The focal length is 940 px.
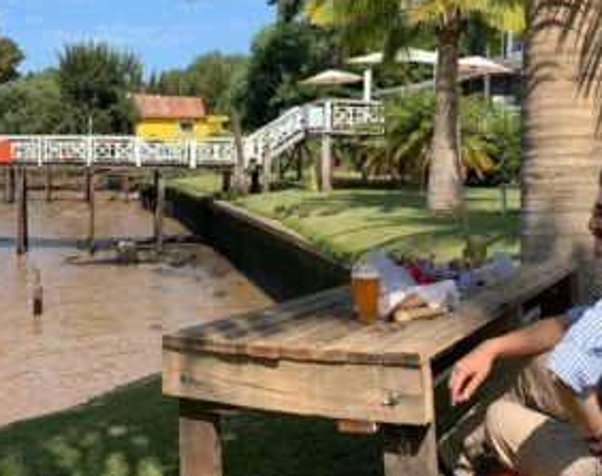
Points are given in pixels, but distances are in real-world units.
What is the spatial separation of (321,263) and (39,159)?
60.7 feet

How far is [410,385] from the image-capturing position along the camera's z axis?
277 cm

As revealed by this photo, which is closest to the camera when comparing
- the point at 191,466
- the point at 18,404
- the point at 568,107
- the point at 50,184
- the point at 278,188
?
the point at 191,466

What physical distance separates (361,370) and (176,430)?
7.20 feet

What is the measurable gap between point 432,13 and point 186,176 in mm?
30512

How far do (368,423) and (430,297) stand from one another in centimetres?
67

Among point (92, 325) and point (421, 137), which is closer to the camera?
point (92, 325)

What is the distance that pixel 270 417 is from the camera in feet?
15.8

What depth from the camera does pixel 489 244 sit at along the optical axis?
39.3 feet

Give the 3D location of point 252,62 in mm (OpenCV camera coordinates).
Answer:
(-2083, -7595, 40507)

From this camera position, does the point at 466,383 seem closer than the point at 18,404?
Yes

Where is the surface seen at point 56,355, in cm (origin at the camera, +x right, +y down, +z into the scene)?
(-348, 166, 1375)

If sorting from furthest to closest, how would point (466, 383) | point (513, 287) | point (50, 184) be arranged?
point (50, 184)
point (513, 287)
point (466, 383)

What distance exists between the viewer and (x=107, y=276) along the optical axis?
2273cm

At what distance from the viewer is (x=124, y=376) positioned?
1210cm

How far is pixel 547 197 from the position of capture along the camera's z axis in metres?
5.04

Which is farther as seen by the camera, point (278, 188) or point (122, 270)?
point (278, 188)

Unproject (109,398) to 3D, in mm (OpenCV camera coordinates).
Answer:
(-1272, 1059, 6446)

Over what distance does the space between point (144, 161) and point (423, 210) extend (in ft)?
48.9

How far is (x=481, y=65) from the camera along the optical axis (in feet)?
76.5

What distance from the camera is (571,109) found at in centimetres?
500

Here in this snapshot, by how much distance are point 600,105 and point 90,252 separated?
2321 cm

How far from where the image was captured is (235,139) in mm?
29483
